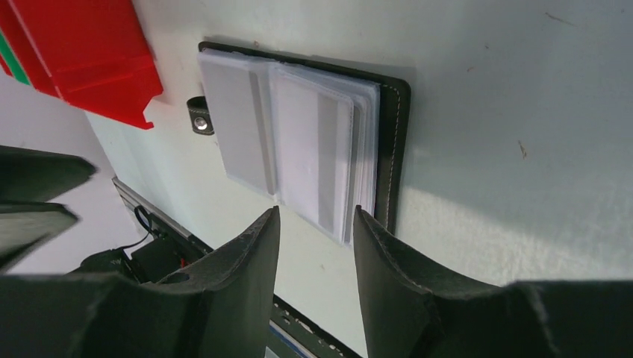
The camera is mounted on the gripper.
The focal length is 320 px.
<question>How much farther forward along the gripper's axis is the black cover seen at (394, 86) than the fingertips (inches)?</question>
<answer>1in</answer>
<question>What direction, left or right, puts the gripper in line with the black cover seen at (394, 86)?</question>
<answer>right</answer>
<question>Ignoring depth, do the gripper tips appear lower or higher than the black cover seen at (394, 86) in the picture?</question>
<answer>lower</answer>
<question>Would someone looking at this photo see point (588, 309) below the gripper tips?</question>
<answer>yes</answer>
